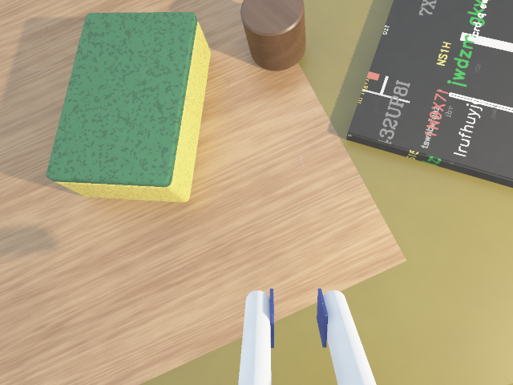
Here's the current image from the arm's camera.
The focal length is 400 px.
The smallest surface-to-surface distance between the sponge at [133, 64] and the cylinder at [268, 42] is 3 cm.
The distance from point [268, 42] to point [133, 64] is 8 cm.
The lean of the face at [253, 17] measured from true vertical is 90 degrees.
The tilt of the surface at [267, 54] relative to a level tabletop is 90 degrees.
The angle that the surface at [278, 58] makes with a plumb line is 0 degrees.
